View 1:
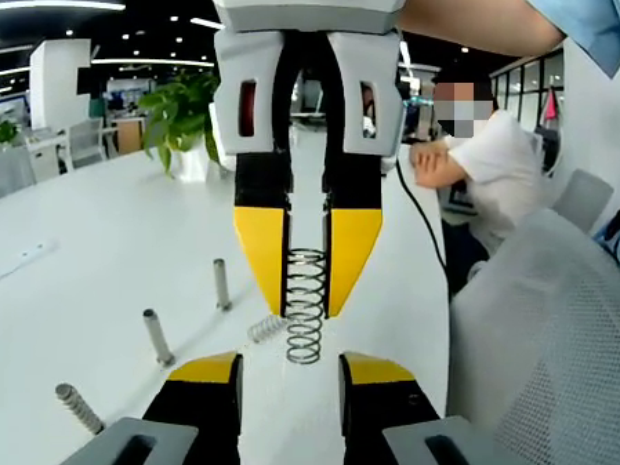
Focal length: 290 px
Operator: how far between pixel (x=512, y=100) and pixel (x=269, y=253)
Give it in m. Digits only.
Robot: 6.11
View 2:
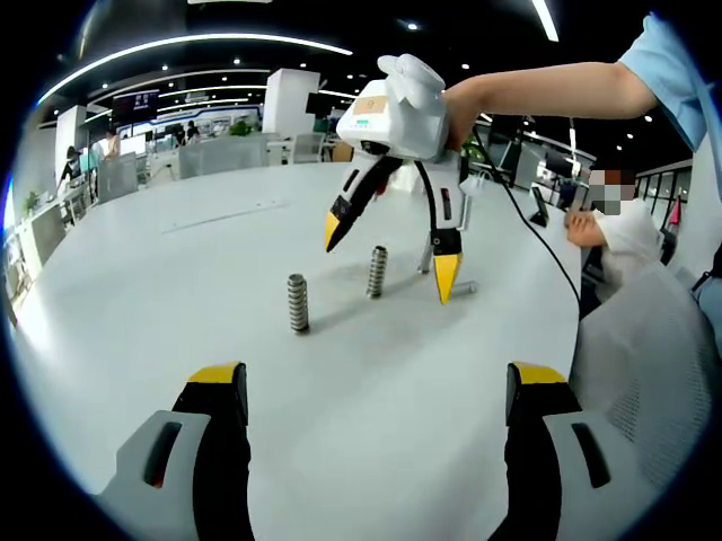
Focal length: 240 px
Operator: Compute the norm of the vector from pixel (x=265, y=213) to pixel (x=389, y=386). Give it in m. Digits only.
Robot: 0.41
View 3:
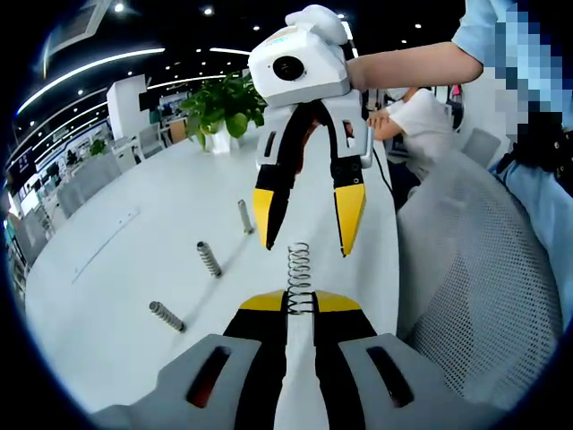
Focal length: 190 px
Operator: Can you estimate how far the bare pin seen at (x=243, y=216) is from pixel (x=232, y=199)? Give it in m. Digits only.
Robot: 0.13
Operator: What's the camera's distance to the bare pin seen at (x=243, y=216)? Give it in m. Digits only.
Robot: 0.28
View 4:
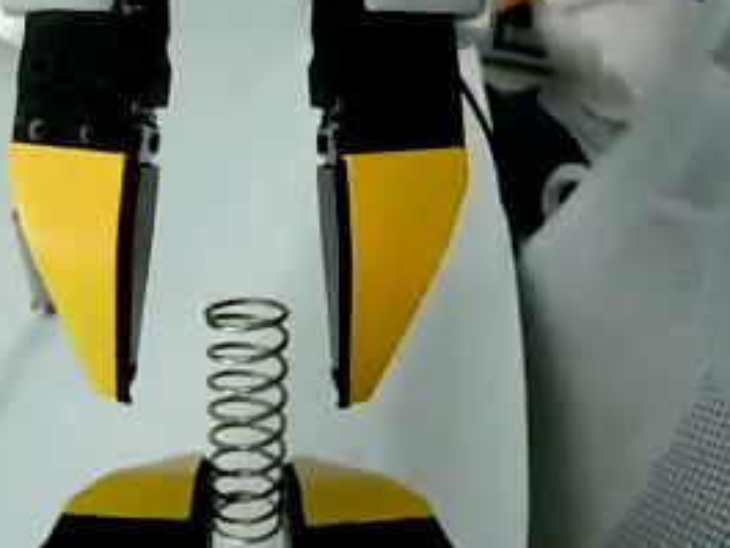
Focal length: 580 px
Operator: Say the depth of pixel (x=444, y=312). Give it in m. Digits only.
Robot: 0.30
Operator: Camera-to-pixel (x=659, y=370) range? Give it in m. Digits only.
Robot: 0.23
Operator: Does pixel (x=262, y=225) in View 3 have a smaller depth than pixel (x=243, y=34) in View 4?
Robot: yes
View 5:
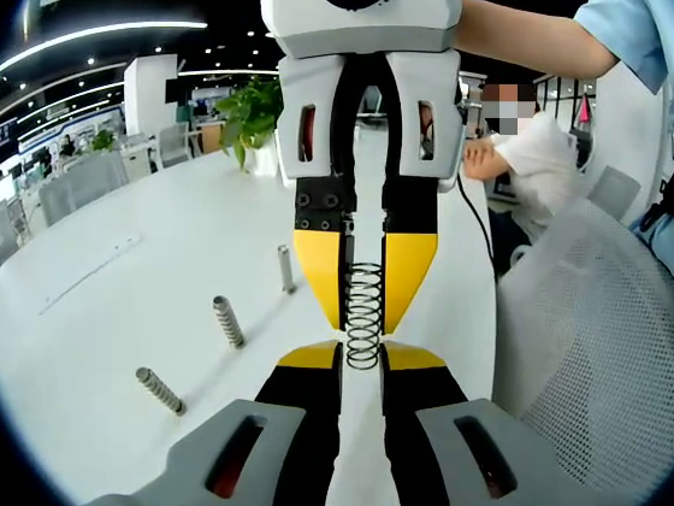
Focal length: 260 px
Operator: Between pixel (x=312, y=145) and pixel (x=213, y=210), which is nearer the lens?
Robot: pixel (x=312, y=145)
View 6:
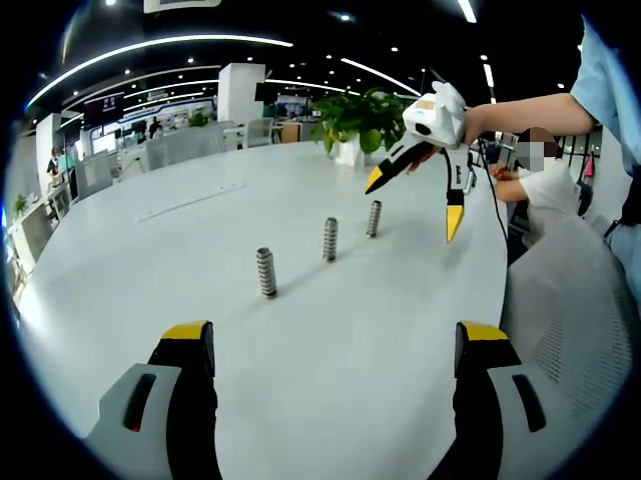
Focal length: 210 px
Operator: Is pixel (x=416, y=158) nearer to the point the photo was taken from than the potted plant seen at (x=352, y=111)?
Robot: yes
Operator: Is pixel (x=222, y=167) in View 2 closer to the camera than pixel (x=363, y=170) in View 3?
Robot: no
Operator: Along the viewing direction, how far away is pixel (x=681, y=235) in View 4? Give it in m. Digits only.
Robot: 0.24
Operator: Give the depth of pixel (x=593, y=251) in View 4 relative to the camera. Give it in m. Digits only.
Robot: 0.29
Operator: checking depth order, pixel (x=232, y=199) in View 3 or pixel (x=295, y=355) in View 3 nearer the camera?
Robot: pixel (x=295, y=355) in View 3
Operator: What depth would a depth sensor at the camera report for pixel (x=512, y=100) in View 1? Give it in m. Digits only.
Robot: 4.12
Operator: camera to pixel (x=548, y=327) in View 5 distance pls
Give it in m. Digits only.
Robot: 0.17
